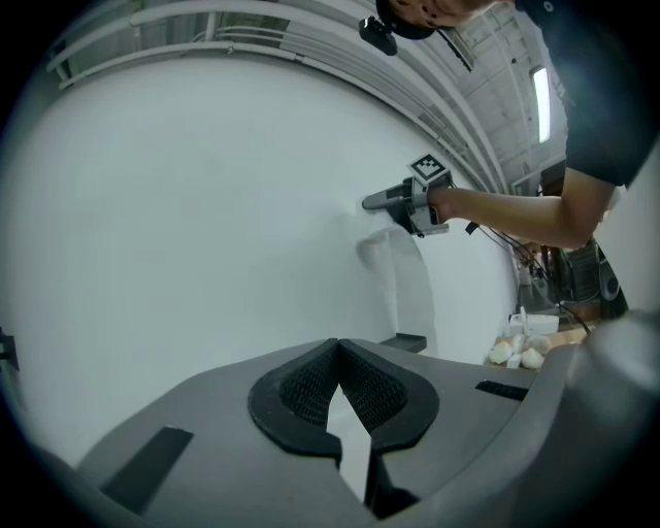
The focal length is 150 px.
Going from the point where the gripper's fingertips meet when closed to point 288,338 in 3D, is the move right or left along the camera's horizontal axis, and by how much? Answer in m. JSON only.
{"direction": "left", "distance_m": 0.080}

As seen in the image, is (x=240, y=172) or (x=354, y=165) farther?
(x=354, y=165)

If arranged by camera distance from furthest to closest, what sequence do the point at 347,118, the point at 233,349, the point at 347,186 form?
the point at 347,118 → the point at 347,186 → the point at 233,349

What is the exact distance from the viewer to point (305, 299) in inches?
10.69

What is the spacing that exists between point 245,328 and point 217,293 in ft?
0.233

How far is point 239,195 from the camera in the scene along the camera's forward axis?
0.854 feet

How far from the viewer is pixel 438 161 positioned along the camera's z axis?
0.801ft

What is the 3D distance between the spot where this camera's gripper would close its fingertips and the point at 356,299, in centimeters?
21.5

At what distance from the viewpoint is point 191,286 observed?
0.191 m

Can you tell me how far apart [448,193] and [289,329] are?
393 millimetres

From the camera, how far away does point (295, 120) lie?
0.387 meters

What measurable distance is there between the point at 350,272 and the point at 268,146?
0.365m

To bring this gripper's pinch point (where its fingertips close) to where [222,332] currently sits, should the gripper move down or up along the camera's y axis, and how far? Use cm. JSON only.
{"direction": "down", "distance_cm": 5.3}

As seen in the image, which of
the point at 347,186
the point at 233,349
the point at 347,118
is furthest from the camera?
the point at 347,118

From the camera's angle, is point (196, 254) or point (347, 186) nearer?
point (196, 254)

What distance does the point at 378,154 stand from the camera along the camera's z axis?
0.539 metres

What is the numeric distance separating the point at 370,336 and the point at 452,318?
1.291 ft

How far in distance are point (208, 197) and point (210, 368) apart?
29.0 cm

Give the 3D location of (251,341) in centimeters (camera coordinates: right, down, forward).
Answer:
(-12.6, 12.4, 21.3)

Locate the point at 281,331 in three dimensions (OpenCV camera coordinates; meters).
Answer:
(-0.084, 0.113, 0.238)

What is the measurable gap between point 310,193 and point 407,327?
39.0cm

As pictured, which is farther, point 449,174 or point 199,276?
point 449,174

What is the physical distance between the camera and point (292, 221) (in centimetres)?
29.8

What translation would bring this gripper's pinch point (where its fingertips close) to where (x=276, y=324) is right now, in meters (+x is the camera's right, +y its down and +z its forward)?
(-0.098, 0.048, 0.128)

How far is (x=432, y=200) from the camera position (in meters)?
0.265

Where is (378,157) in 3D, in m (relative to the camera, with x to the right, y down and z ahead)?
(0.185, -0.416, 0.529)

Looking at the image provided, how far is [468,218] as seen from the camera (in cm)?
25.3
